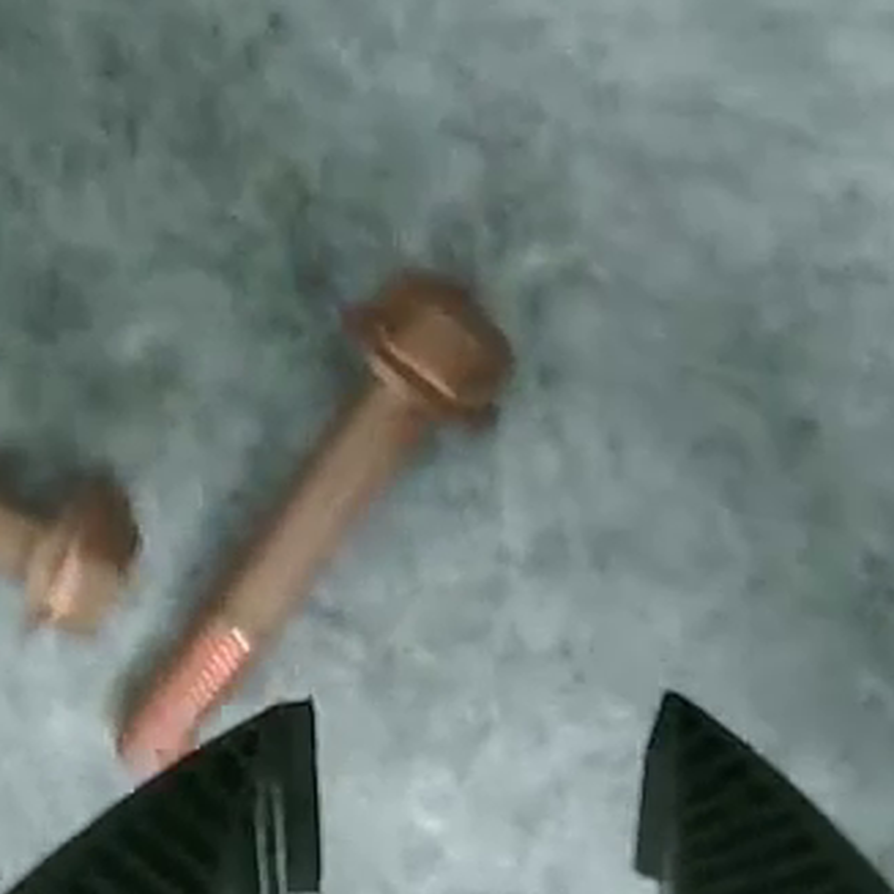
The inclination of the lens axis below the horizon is 70°.
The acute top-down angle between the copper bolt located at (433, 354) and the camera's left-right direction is 51°.
